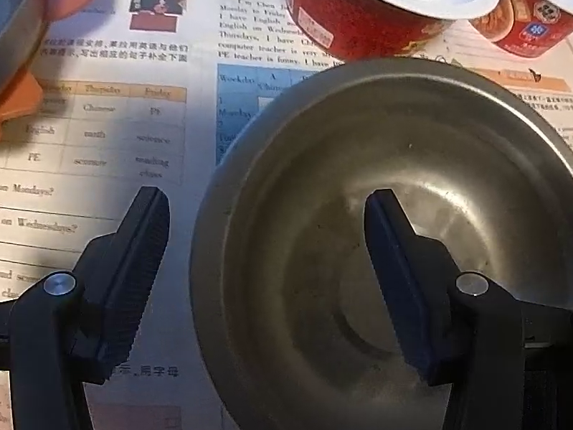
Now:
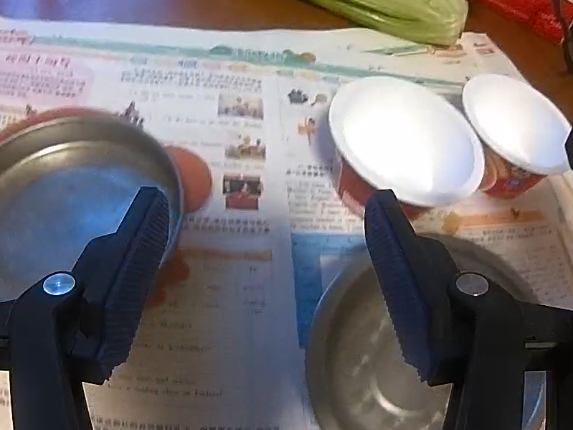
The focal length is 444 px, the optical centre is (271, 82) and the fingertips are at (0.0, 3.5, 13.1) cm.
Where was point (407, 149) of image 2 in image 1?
out of view
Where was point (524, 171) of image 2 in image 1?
[552, 10]
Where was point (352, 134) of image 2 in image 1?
out of view
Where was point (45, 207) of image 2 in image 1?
out of view
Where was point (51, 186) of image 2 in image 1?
out of view
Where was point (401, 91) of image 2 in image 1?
out of view
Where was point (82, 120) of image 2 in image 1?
out of view
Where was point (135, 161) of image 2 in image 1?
out of view
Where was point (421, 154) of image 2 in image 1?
out of view
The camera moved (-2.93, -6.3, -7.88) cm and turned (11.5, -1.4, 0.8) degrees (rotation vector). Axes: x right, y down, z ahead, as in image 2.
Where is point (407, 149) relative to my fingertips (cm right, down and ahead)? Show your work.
Same point in image 1: out of view, so can't triangulate
Depth by eye ≈ 30.7 cm
Right of the camera ≈ 9.8 cm
Down from the camera ≈ 4.8 cm
From the fingertips = (right, down, depth) − fingertips = (9.8, 4.8, 30.7) − (0.0, 3.5, 13.1) = (9.8, 1.3, 17.6) cm
Between the fingers? no
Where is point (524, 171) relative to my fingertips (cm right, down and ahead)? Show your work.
Same point in image 1: (552, 10)
Lens distortion: too large to triangulate
Depth by eye ≈ 27.6 cm
Right of the camera ≈ 18.1 cm
Down from the camera ≈ 6.4 cm
From the fingertips = (right, down, depth) − fingertips = (18.1, 6.4, 27.6) − (0.0, 3.5, 13.1) = (18.1, 2.9, 14.5) cm
Between the fingers? no
